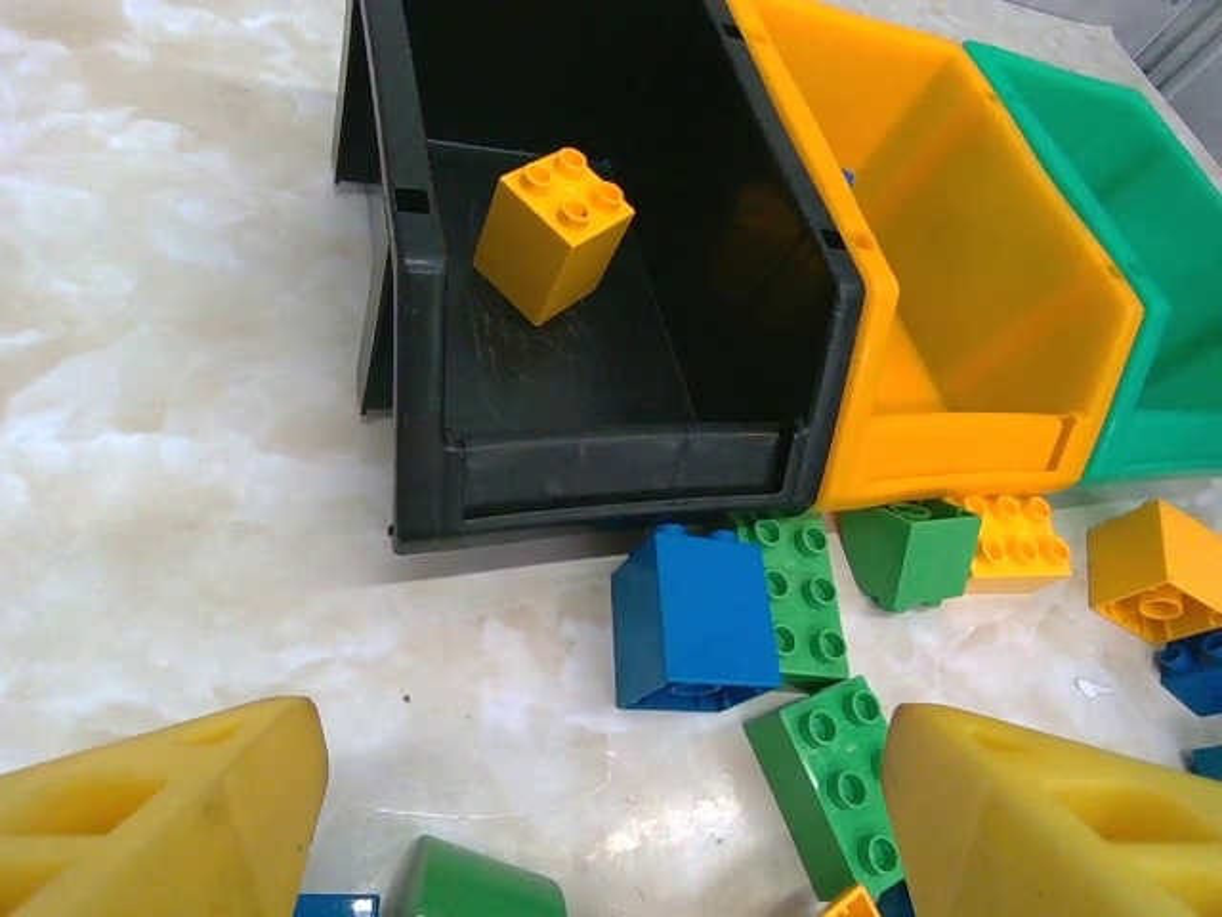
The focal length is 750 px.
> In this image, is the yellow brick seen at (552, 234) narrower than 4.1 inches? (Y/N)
Y
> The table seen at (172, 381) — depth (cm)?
20.1 centimetres
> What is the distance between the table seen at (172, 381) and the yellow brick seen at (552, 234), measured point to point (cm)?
11.3 centimetres
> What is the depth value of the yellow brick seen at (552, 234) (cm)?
22.2 centimetres
